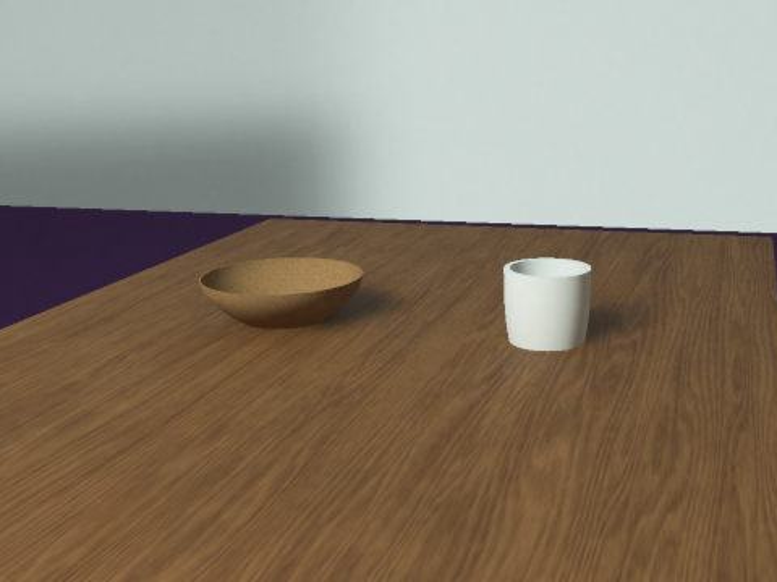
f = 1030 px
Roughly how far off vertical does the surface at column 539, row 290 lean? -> 1°
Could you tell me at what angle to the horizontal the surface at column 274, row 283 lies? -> 45°
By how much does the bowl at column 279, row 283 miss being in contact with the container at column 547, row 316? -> 5.1 in
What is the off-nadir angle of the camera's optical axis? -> 76°
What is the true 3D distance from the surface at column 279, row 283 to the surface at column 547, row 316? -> 11.0 in
